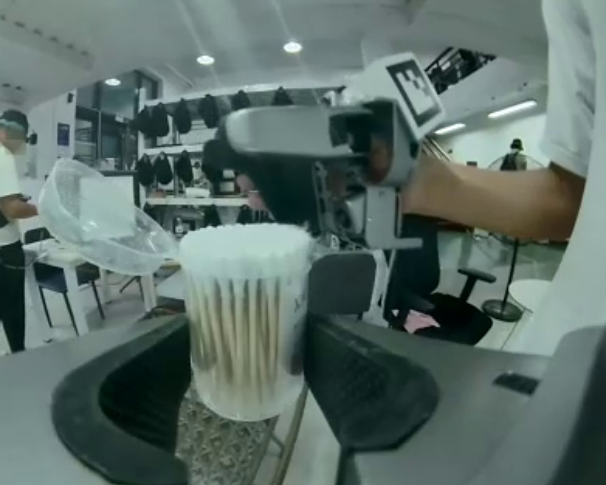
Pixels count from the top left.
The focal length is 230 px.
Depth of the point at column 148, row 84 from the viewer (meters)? approx. 4.970 m
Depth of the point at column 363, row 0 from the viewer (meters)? approx. 1.518 m
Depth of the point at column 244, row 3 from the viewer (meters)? approx. 1.435 m
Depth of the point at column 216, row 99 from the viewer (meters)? approx. 1.464 m
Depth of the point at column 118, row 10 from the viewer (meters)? approx. 1.045 m
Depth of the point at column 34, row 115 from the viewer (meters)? approx. 1.925 m
